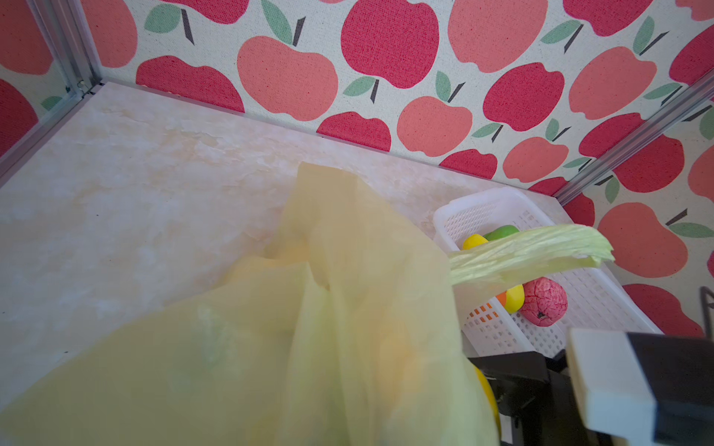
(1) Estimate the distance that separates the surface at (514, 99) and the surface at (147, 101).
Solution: 73.0 centimetres
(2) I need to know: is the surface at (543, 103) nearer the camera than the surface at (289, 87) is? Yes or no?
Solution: no
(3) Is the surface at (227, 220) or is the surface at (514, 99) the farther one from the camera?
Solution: the surface at (514, 99)
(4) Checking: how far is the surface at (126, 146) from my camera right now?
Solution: 35.7 centimetres
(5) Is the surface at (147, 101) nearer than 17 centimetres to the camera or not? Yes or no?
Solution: no
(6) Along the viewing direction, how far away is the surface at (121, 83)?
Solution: 45.6 centimetres
